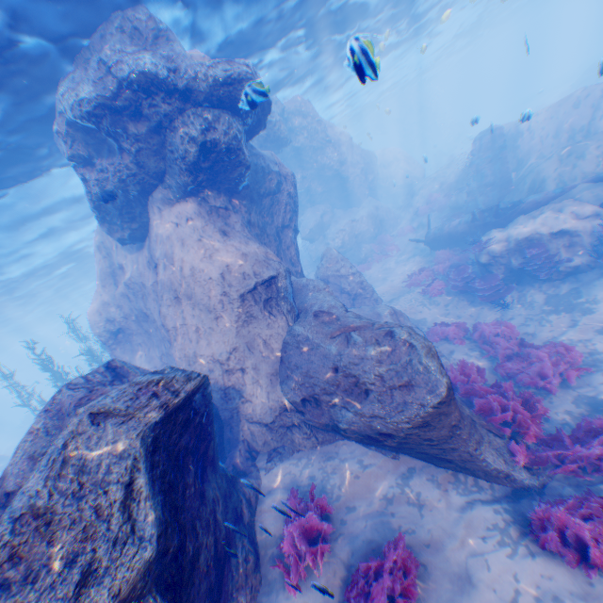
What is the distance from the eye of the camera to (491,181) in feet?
55.0

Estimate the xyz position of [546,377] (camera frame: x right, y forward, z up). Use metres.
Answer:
(6.30, 7.73, -1.95)

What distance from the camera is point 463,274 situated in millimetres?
13711

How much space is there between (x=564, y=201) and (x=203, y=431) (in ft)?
50.6

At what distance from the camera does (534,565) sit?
4.24 m

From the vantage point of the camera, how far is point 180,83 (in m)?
7.57

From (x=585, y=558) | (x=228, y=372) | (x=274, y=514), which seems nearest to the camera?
(x=585, y=558)

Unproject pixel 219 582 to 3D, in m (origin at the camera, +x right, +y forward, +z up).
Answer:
(-1.19, 4.35, -4.06)

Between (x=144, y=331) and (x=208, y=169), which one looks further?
(x=144, y=331)

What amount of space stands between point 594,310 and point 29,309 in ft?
150

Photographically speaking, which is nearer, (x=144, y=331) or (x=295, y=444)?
(x=295, y=444)

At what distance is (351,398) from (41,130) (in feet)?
42.9

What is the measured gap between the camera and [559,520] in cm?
439

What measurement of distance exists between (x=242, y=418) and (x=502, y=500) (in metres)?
5.90

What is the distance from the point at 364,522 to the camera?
5434 mm

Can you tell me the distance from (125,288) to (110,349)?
3.05 metres

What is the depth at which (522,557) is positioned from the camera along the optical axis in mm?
4375

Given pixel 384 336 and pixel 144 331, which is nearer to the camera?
pixel 384 336

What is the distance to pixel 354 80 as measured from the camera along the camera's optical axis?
27125 millimetres

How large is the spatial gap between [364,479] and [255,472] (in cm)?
258

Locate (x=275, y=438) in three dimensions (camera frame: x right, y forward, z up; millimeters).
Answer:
(-677, 7879, -3582)

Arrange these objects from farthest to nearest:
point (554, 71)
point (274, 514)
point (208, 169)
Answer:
1. point (554, 71)
2. point (208, 169)
3. point (274, 514)

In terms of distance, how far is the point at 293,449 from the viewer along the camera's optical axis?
7.76 meters
